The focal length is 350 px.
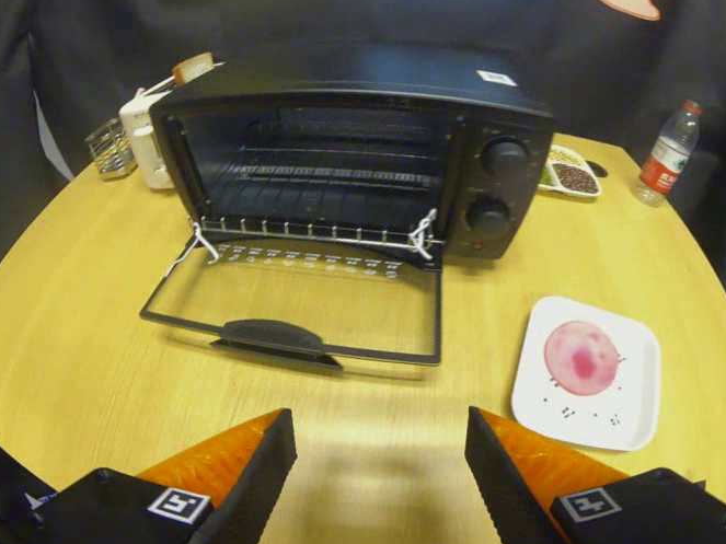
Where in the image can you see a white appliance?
(149,139)

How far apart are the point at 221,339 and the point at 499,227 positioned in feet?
0.85

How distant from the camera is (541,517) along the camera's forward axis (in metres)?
0.06

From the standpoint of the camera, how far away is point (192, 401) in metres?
0.26

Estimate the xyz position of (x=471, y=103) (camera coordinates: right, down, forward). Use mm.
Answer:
(71, -131, 205)

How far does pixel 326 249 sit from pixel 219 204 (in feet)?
0.43

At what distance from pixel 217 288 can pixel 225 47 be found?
1.905ft

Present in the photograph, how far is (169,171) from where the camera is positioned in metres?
0.28

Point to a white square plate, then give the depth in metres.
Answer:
(634, 408), 0.228 metres

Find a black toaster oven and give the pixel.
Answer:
(356, 151)

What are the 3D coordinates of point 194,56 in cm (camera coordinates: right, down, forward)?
(-36.3, -51.0, 53.1)

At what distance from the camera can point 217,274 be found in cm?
35.1

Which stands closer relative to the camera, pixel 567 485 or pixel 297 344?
pixel 567 485

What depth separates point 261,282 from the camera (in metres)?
0.34

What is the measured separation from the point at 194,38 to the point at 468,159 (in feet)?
2.21

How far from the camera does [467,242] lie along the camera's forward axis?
0.30 metres

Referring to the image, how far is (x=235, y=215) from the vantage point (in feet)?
1.16

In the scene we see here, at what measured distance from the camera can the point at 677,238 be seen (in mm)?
394

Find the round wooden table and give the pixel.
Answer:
(60,354)

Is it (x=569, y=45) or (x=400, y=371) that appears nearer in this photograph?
(x=400, y=371)

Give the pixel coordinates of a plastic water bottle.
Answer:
(668, 154)
